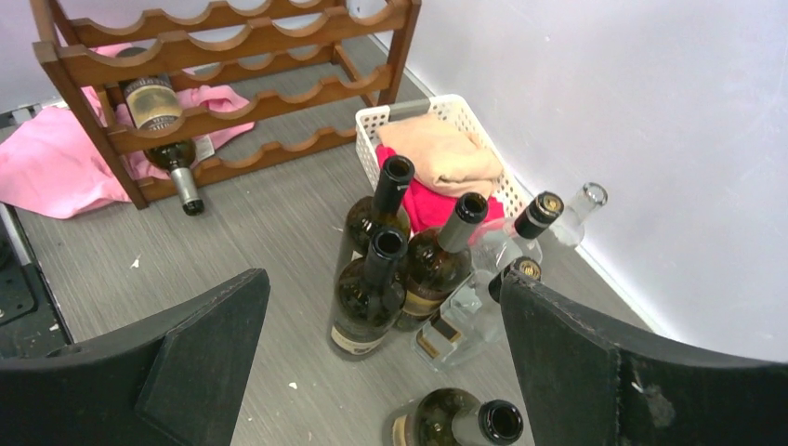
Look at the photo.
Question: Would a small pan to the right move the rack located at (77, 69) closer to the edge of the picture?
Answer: yes

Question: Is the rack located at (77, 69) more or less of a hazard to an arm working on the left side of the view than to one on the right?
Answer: more

